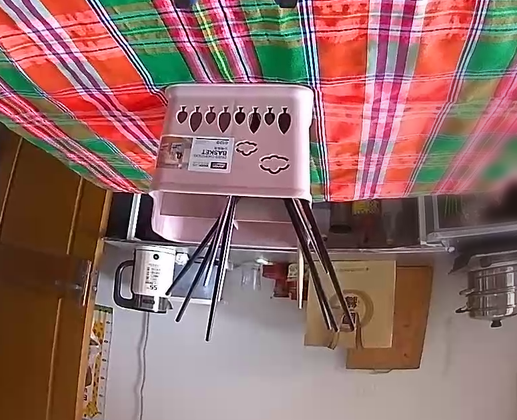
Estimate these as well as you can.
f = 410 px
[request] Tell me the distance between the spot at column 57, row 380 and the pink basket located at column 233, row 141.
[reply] 4.8 ft
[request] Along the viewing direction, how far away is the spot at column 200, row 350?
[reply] 5.7 ft
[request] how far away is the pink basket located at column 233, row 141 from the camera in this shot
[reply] 1.2 ft
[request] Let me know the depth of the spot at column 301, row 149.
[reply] 1.2 ft
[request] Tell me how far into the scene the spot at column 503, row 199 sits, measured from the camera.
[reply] 4.2 ft
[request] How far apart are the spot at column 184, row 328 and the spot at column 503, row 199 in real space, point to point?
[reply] 4.6 ft
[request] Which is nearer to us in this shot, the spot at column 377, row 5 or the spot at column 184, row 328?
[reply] the spot at column 377, row 5
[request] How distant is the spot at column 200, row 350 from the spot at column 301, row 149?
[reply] 5.2 ft
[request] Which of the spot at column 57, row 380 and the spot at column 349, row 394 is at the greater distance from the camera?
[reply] the spot at column 349, row 394
